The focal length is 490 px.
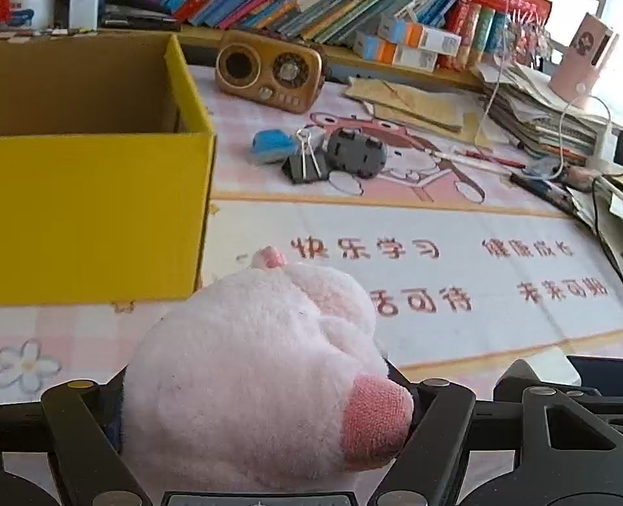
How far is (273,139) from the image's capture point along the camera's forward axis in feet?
1.54

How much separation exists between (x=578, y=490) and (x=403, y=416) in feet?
0.14

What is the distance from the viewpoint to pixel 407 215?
1.527ft

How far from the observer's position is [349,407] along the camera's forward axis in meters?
0.10

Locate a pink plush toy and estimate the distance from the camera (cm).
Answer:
[254,374], 10.0 cm

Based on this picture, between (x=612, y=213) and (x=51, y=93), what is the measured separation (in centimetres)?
61.9

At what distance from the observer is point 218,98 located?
595mm

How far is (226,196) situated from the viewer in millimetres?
416

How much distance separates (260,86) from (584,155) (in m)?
0.55

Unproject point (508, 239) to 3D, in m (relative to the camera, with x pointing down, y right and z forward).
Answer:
(-0.014, 0.208, 0.483)

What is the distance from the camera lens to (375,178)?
51.0cm

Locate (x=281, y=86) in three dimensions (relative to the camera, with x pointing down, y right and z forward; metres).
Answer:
(-0.209, -0.035, 0.585)

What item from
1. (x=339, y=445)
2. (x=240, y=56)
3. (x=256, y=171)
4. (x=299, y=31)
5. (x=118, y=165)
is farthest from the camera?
(x=299, y=31)

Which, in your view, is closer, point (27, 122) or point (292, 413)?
point (292, 413)

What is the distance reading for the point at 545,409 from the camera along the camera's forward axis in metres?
0.09

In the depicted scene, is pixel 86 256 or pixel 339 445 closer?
pixel 339 445

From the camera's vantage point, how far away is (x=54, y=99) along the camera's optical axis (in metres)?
0.38

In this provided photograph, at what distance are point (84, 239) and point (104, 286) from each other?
0.130ft
